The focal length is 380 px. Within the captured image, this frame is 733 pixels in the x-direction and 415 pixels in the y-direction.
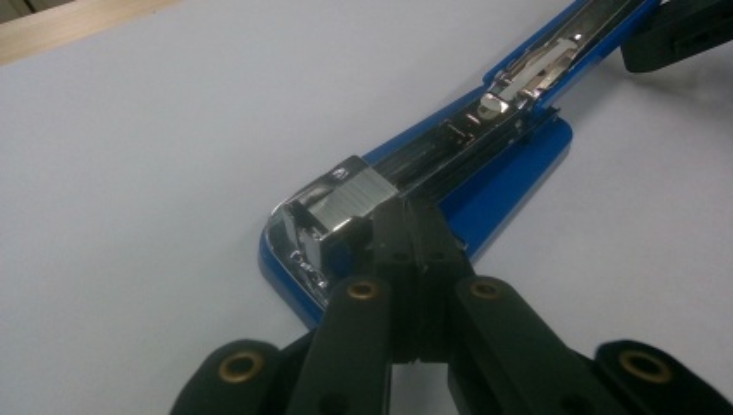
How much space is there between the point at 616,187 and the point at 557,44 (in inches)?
2.52

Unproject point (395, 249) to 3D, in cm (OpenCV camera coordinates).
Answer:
(0.6, 0.9, 7.8)

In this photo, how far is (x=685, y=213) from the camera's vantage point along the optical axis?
0.15 meters

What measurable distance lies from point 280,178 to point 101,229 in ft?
0.22

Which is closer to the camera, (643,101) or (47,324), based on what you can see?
(47,324)

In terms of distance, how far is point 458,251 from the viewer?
7.7cm

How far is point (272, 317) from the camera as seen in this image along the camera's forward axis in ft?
0.39

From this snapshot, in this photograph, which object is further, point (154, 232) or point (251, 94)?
point (251, 94)

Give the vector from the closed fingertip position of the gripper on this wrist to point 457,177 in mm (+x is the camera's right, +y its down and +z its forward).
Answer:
(20, -17, 9)

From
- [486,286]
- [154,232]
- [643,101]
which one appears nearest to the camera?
[486,286]

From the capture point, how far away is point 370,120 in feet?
0.57

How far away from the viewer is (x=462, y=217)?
0.13 m

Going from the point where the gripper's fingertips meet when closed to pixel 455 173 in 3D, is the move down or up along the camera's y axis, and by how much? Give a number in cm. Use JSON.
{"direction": "up", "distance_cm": 1.9}

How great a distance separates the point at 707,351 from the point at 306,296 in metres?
0.12

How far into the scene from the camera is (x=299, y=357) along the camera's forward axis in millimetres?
65

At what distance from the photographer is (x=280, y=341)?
0.375 feet

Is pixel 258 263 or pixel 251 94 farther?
pixel 251 94

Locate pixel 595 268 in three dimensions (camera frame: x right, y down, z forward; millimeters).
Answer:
(80, 21, 131)

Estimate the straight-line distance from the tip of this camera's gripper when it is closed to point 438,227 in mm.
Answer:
30

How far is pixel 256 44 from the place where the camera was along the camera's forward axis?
0.687ft

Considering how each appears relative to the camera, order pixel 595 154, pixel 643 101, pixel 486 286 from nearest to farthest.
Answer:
pixel 486 286, pixel 595 154, pixel 643 101

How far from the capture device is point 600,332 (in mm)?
118

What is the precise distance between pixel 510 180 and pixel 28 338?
0.547 ft

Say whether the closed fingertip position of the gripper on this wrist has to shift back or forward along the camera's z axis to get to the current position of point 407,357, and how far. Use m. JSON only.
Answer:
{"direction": "back", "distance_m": 0.038}

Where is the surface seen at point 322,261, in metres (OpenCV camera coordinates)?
(-0.011, 0.013, 0.092)

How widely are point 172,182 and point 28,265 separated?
2.09 inches

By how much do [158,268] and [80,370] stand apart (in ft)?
0.12
